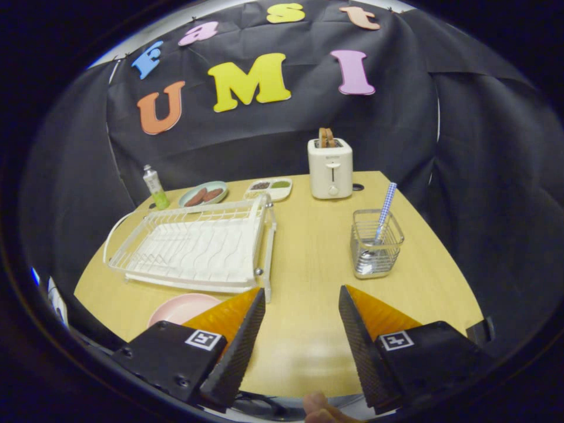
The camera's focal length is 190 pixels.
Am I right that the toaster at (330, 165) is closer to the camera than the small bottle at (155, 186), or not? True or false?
true
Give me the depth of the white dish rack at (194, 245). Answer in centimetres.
43.7 centimetres
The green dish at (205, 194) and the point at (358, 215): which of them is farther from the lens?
the green dish at (205, 194)
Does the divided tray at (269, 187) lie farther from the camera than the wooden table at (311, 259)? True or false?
true
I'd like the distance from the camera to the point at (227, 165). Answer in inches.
32.5 inches
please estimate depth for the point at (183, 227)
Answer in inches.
20.4 inches
